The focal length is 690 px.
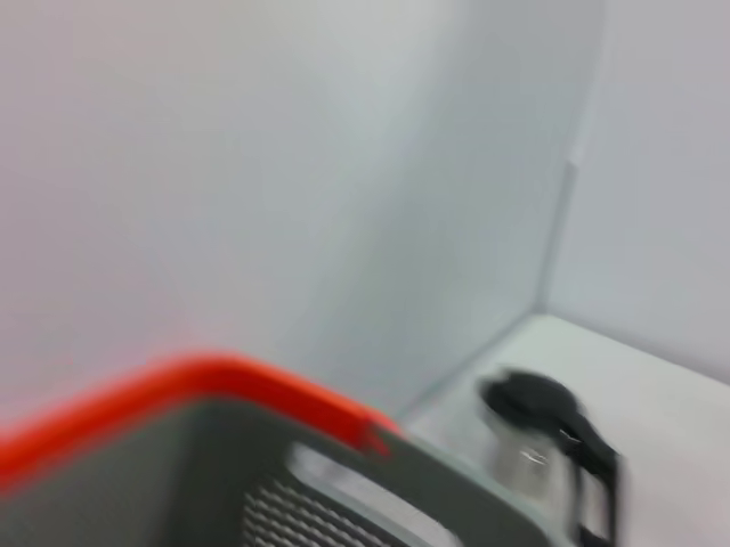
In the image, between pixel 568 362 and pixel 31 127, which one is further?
pixel 568 362

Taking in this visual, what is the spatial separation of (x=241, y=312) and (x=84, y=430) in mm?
121

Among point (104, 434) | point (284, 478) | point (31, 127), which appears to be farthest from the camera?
point (284, 478)

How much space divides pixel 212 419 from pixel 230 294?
0.255 ft

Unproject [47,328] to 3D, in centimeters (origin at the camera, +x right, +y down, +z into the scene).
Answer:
(-14.9, 2.4, 33.8)

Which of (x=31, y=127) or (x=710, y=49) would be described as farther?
(x=710, y=49)

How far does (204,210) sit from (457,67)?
278 mm

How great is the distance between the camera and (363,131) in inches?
19.38

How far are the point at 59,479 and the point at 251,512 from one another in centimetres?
13.7

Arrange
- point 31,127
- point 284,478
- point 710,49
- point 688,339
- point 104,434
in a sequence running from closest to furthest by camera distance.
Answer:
point 31,127 → point 104,434 → point 284,478 → point 710,49 → point 688,339

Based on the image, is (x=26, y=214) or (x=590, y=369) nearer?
(x=26, y=214)

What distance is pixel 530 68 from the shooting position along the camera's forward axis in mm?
682

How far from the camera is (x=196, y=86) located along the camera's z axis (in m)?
0.364

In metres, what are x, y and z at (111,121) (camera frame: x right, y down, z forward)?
(-0.116, -0.074, 0.331)

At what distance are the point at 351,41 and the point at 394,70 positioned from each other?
55 millimetres

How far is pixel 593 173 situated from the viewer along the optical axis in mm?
878

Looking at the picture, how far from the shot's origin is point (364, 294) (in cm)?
56.3

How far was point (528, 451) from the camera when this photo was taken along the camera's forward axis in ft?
1.773

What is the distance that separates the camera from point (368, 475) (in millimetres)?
399

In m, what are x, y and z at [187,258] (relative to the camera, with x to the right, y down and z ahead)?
(-0.096, -0.012, 0.396)

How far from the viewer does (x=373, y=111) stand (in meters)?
0.495

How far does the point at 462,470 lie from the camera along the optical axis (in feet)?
1.184

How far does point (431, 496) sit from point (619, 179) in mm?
612
